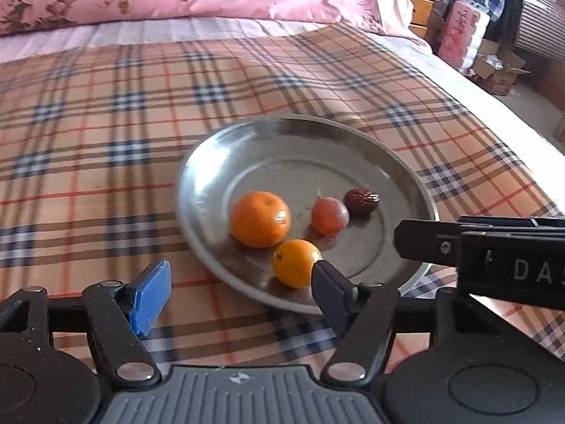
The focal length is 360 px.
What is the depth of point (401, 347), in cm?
18.3
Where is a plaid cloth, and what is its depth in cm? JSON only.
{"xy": [51, 160], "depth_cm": 30.8}
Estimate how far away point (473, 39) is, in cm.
185.6
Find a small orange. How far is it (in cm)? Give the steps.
Pixel: (258, 215)
Edges: (229, 219), (290, 219)
Span in the image = 290 - 229 = 61 px
True span: about 4.3 cm
Distance = focal length * true span / span in the image = 360 * 4.3 / 61 = 25.4 cm
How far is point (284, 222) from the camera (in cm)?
25.1
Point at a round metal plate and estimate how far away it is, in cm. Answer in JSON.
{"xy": [286, 156], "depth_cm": 33.9}
